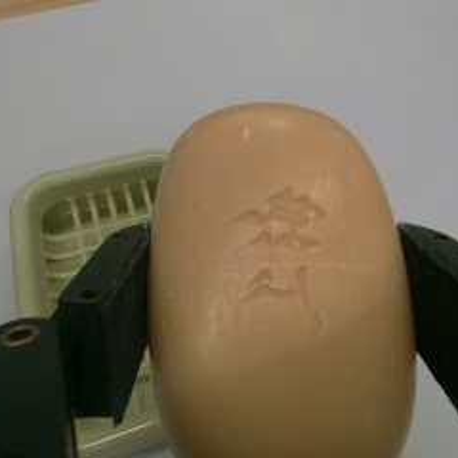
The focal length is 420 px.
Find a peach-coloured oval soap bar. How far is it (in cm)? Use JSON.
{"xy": [283, 350], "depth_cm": 7.1}
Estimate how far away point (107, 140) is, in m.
0.242
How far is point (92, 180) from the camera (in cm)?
19.4
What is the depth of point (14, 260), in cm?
17.2
